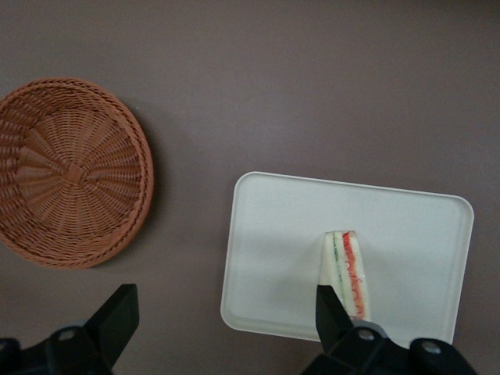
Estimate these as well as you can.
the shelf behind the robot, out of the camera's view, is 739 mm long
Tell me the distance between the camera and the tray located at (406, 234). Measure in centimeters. 48.1
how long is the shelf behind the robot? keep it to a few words 739 mm
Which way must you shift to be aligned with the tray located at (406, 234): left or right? right
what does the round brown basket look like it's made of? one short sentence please it seems to be made of woven wicker or rattan.
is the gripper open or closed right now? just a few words it's open
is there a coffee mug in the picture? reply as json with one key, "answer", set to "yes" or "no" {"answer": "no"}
